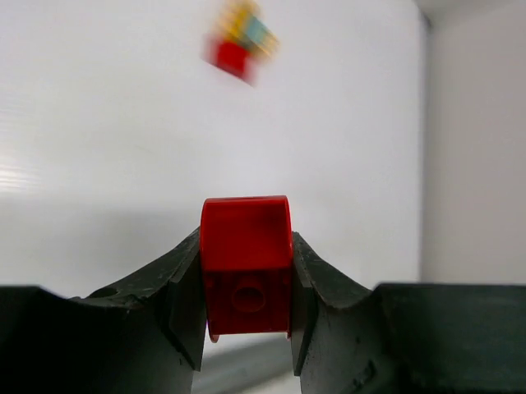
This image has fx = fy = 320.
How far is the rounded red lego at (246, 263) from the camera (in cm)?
12.2
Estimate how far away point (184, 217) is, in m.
0.378
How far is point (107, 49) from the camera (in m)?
0.324
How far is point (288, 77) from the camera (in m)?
0.493
